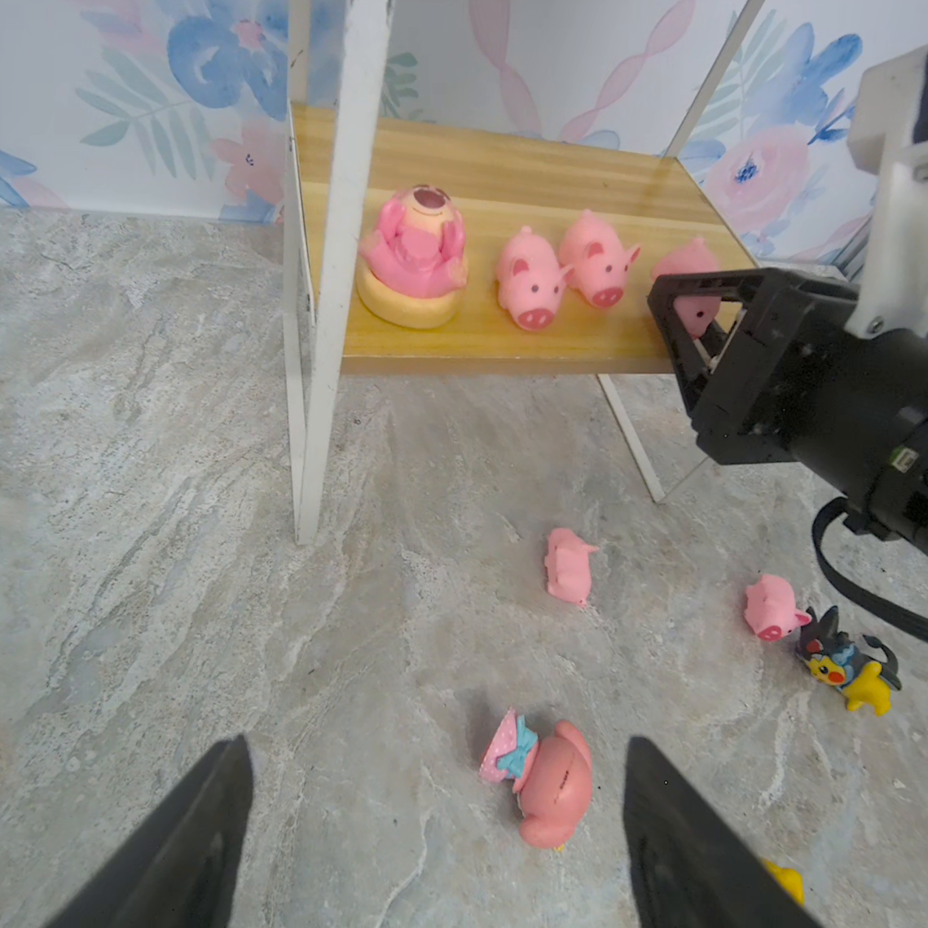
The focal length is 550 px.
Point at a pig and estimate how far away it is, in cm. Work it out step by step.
Pixel: (595, 255)
Opposite edges: (564, 238), (627, 282)
Span in pixels = √((627 - 564)² + (282 - 238)²) = 77 px
Actual span ≈ 4.0 cm
Depth = focal length × actual span / span in pixels = 550 × 4.0 / 77 = 28.6 cm
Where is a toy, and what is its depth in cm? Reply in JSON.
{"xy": [410, 283], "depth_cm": 23.3}
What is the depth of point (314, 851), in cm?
26.9
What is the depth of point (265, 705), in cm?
29.9
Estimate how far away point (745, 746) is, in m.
0.349
